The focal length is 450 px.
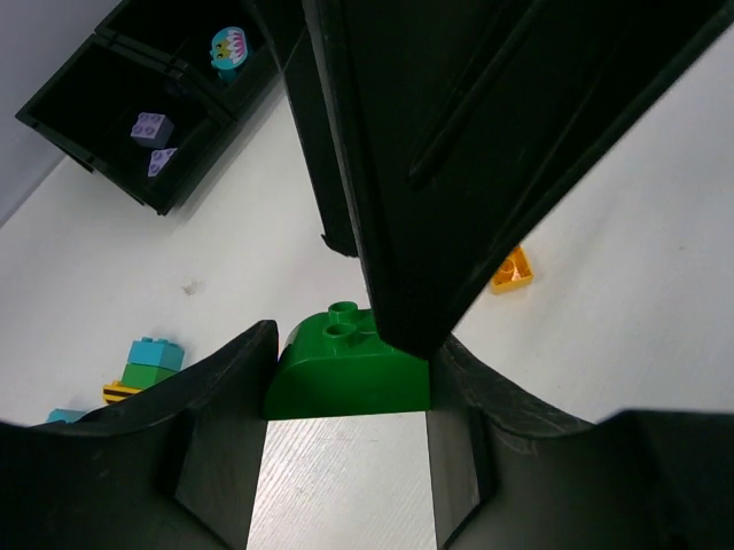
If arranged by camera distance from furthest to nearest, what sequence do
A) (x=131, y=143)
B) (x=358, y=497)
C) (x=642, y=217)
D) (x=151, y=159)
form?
(x=131, y=143) → (x=151, y=159) → (x=642, y=217) → (x=358, y=497)

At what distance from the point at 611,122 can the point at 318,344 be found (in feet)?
0.29

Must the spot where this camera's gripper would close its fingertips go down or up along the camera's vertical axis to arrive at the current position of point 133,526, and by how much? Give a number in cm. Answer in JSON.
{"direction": "down", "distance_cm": 1.8}

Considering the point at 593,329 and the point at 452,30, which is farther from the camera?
the point at 593,329

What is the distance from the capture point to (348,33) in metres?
0.06

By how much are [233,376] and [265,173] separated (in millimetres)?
384

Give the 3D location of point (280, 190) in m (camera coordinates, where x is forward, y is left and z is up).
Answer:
(0.443, 0.081, 0.090)

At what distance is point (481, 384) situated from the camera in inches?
3.65

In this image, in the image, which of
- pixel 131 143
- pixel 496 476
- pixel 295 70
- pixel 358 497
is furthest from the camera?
pixel 131 143

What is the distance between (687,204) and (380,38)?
1.296 ft

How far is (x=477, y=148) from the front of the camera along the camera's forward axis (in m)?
0.07

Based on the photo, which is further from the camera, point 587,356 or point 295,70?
point 587,356

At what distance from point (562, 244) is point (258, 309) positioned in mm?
266

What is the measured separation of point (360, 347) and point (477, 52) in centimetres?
7.8

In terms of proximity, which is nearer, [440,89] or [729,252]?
[440,89]

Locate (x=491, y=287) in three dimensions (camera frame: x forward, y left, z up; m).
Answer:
(0.367, -0.105, -0.004)

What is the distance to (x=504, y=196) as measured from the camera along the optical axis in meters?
0.08

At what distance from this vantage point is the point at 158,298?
1.403 feet

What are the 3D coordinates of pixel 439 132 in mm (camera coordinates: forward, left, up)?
(70, -12, 23)

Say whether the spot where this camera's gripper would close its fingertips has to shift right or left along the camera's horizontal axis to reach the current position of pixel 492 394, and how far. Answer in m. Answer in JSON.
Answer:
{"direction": "right", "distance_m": 0.031}

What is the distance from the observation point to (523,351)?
13.59 inches

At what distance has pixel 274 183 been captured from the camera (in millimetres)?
447

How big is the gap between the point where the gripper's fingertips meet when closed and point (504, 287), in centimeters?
23.5

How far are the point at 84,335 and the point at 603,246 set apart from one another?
47.7 cm

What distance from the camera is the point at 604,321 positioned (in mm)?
341

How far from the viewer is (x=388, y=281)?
8.1 cm

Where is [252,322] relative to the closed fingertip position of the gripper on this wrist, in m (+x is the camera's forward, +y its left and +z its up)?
(0.250, 0.092, -0.020)
